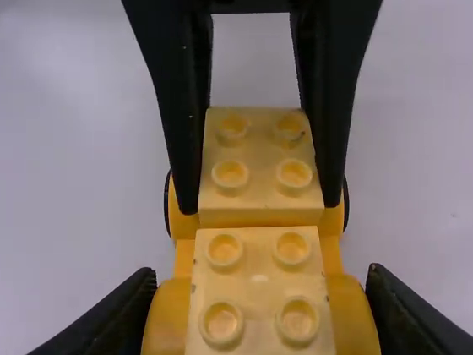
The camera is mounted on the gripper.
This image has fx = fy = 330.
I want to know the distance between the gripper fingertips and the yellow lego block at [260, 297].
It's 0.022 m.
